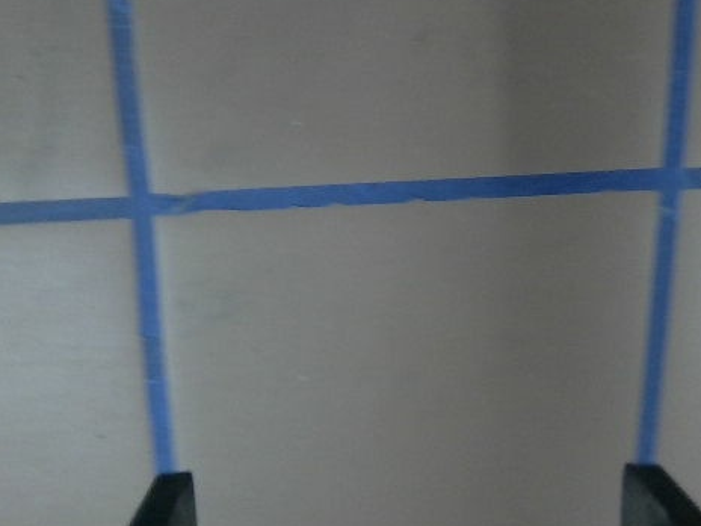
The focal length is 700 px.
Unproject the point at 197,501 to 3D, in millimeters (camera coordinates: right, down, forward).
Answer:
(-77, 120, 360)

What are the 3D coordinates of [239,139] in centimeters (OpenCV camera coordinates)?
(-4.9, -5.4, 30.8)

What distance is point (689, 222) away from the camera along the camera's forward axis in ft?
1.070

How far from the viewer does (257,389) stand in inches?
13.52

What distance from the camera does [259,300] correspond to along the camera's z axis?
0.330 metres

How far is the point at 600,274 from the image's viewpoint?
0.332 m

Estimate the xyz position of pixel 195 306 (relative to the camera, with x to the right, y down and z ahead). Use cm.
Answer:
(-7.2, 2.0, 33.0)

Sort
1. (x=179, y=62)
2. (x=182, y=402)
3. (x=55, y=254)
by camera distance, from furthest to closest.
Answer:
(x=182, y=402), (x=55, y=254), (x=179, y=62)

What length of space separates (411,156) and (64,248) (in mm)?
163

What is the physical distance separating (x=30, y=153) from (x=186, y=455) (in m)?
0.162

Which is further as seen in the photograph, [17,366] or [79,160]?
[17,366]

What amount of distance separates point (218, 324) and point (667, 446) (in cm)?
23.4

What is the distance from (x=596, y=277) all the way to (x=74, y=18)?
0.259m

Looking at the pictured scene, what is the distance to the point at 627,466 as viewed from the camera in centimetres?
35.8

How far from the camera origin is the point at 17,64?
0.295 meters

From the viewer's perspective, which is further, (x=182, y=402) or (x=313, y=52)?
(x=182, y=402)

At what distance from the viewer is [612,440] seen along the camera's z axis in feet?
1.177

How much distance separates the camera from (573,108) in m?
0.308

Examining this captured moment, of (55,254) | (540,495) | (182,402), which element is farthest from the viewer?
(540,495)

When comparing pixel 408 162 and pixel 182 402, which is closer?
pixel 408 162

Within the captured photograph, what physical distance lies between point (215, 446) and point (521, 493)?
0.518 ft

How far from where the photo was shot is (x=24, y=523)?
1.185 ft

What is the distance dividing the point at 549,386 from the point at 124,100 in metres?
0.240
